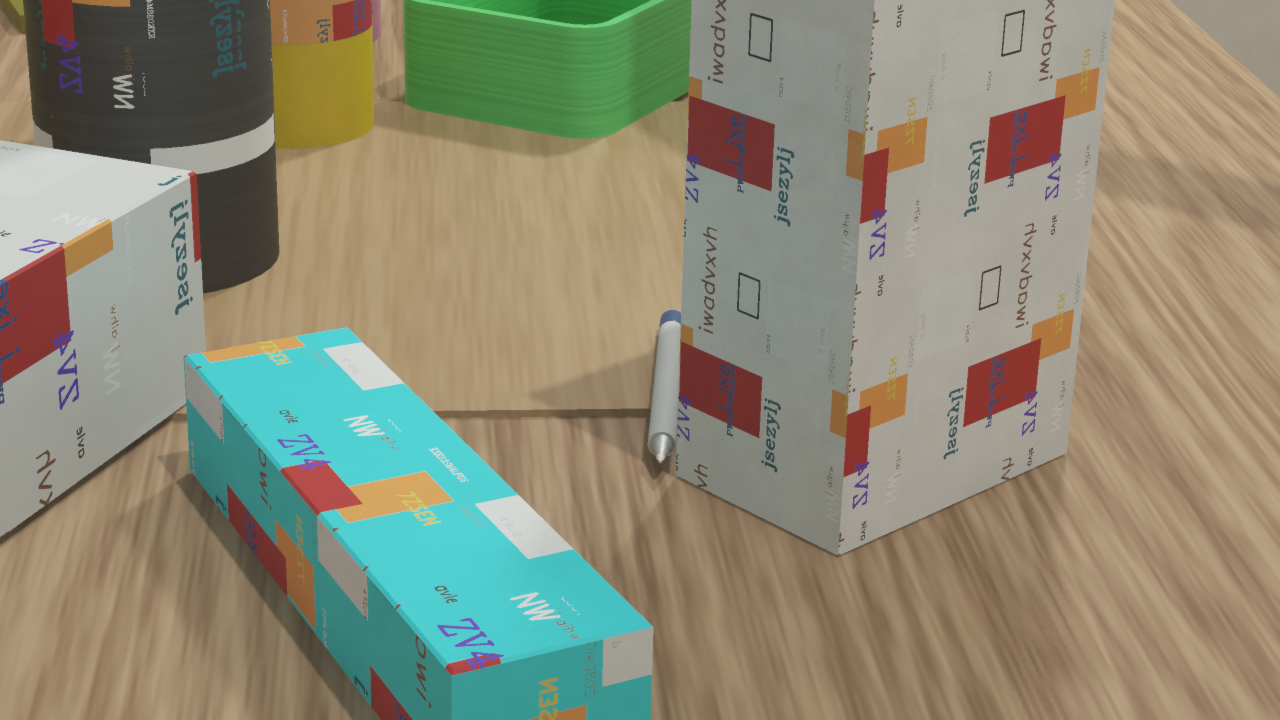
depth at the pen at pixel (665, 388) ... 67.5cm
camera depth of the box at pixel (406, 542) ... 53.3cm
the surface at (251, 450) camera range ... 58.5cm
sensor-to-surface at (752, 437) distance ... 61.7cm
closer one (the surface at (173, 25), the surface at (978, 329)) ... the surface at (978, 329)
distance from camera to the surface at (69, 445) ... 62.1cm
